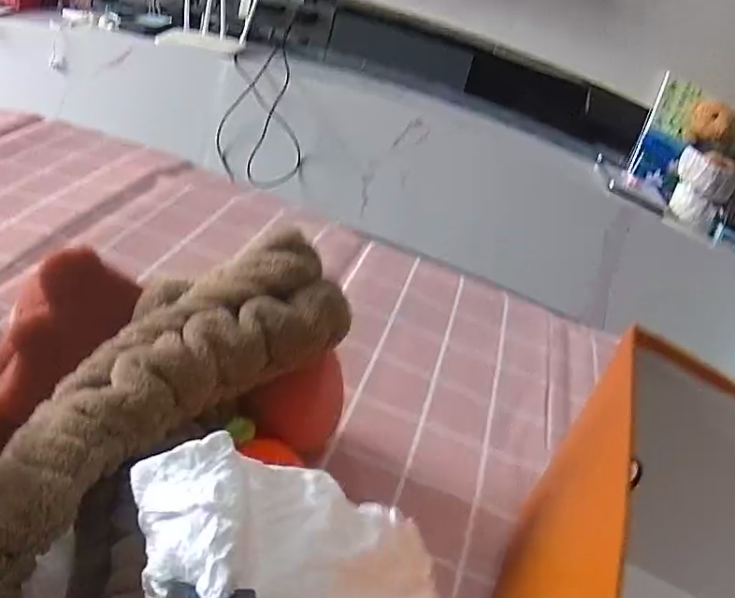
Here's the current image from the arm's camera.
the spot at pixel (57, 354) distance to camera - 26.6 cm.
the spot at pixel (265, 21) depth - 165.4 cm.
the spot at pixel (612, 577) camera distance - 15.5 cm.
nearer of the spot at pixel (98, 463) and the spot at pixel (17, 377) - The spot at pixel (98, 463).
